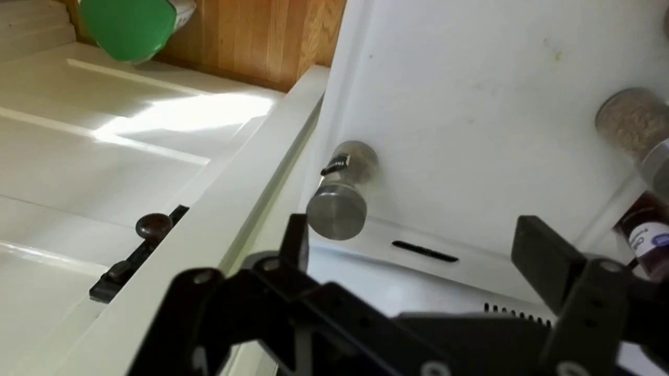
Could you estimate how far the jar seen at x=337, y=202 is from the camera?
Approx. 27.7 cm
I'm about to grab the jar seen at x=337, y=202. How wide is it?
Approx. 3.8 cm
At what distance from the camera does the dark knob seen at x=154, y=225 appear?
Approx. 64.7 cm
